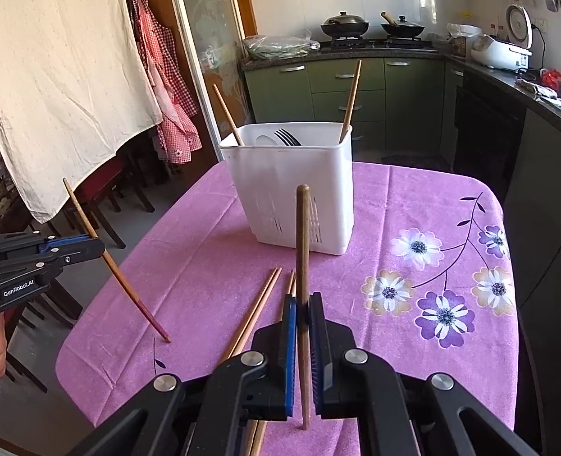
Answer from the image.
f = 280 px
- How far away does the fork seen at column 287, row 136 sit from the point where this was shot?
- Depth: 32.4cm.
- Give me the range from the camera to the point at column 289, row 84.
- Around 160.2cm.
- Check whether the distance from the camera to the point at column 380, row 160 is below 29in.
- no
